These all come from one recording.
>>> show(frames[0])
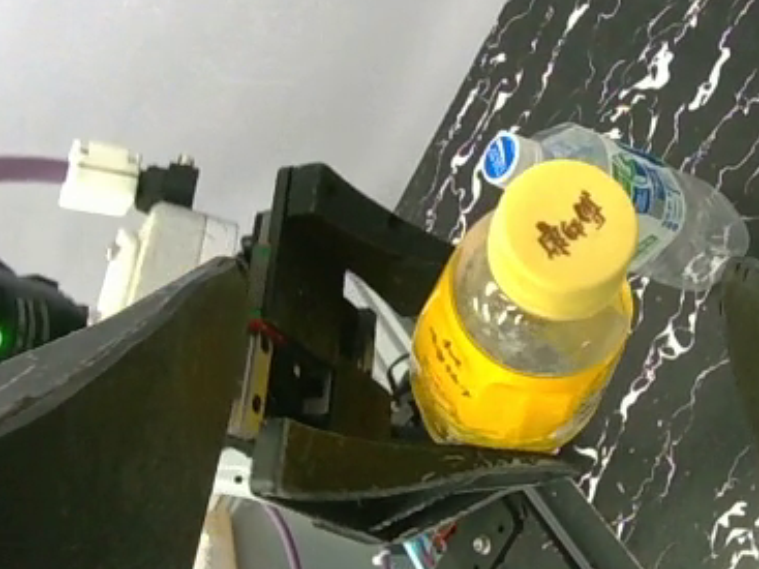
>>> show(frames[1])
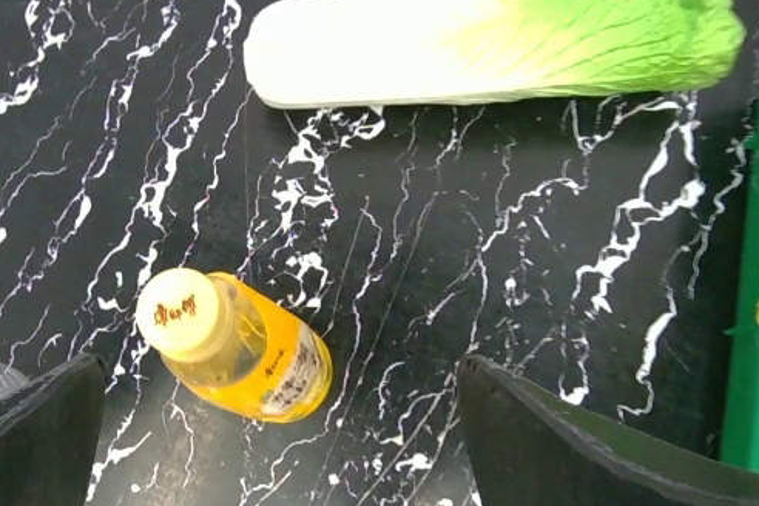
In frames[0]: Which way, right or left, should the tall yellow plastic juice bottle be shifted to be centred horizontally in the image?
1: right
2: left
2: left
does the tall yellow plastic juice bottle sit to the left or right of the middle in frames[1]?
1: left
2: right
1: left
